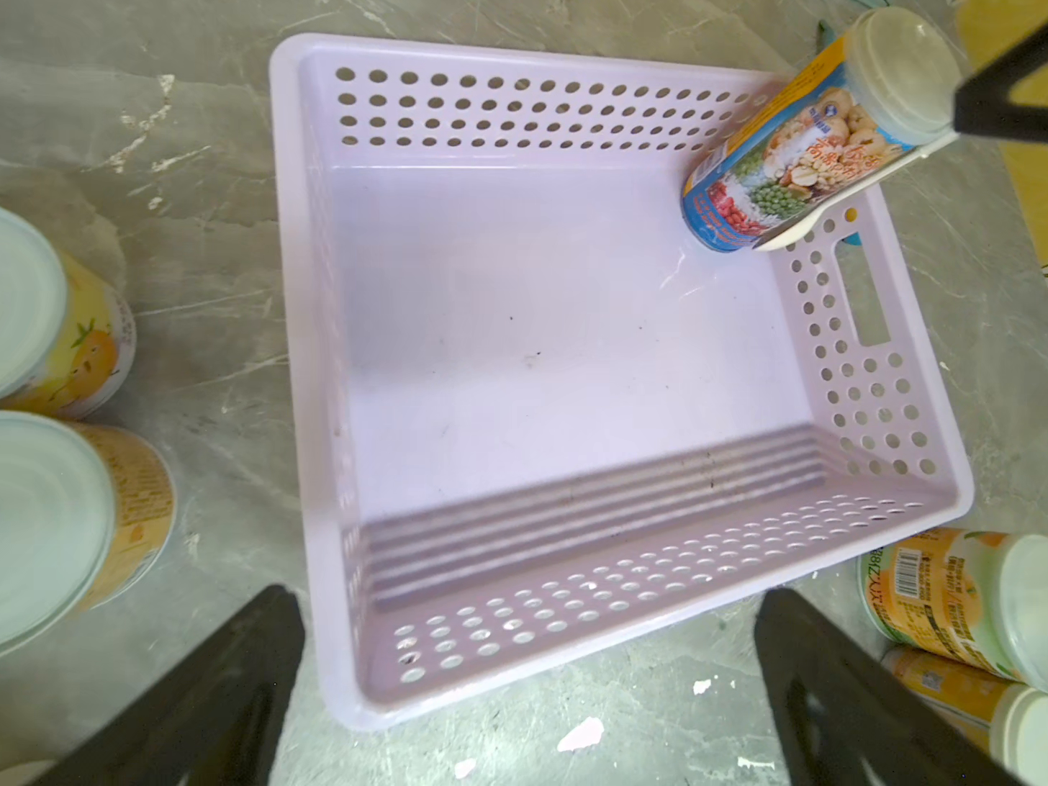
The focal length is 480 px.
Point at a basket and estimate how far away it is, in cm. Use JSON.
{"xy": [611, 424], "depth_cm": 30.0}
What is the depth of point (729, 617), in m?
0.297
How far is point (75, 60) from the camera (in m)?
0.255
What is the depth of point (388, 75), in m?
0.230
